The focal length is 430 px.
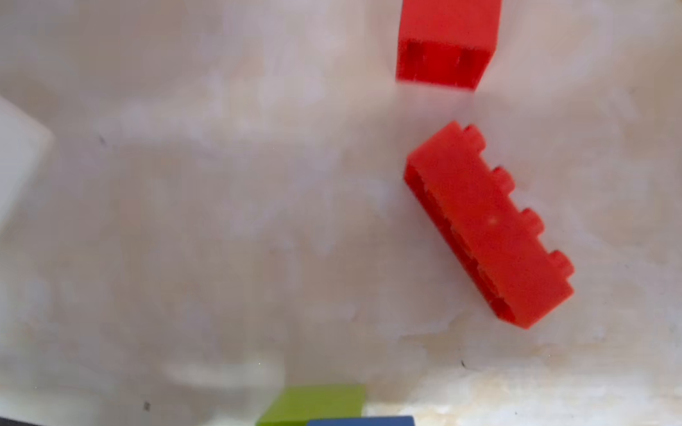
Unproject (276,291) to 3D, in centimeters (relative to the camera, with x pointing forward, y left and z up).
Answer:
(16.9, 2.5, -2.9)

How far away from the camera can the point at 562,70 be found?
0.555 feet

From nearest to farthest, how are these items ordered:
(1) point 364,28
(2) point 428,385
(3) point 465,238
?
(3) point 465,238 < (2) point 428,385 < (1) point 364,28

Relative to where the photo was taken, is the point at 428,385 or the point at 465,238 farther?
the point at 428,385

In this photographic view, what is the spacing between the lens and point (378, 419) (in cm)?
11.8

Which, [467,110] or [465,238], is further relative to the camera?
[467,110]

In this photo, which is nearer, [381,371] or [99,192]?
[381,371]

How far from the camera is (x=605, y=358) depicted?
15.3 centimetres

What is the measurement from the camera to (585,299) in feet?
0.514

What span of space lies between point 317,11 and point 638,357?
17.7cm

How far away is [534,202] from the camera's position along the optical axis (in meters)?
0.164

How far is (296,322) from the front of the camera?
167mm

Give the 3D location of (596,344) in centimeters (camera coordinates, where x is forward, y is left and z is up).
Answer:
(15.4, -9.8, -4.7)

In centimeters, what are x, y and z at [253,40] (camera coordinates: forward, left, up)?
(18.3, 3.4, 6.3)

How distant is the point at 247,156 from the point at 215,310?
5.8 cm

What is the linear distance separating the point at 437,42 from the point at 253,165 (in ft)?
0.266

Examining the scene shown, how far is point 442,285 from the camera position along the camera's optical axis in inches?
6.41

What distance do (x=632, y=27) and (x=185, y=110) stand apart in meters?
0.179

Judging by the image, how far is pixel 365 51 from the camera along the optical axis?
178mm

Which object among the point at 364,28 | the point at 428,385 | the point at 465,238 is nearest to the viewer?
the point at 465,238

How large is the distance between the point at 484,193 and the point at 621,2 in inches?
4.00

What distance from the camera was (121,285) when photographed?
176mm
